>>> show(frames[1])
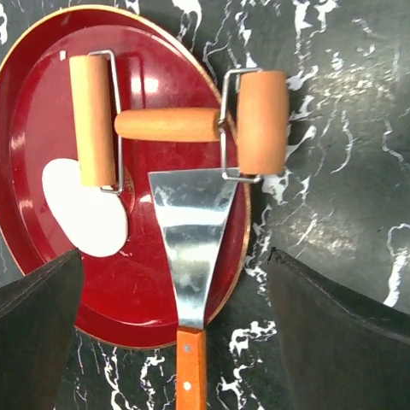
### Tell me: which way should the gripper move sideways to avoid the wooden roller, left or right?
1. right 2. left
1

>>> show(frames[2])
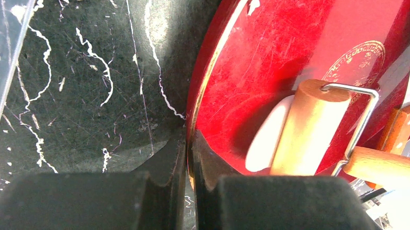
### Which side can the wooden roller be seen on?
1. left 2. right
2

